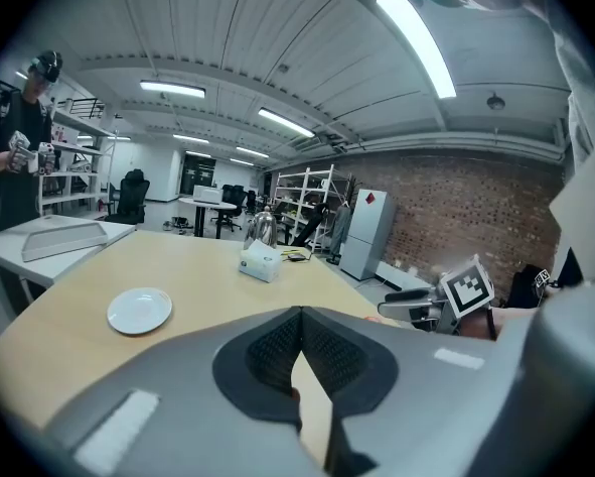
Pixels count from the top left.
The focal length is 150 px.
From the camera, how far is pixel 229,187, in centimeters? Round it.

384 cm

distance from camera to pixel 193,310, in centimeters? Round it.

30 cm

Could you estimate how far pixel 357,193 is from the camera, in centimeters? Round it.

319 cm

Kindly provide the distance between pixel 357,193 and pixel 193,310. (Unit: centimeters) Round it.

351 cm

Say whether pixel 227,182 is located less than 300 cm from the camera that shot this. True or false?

false

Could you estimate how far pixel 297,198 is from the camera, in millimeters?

4646 mm

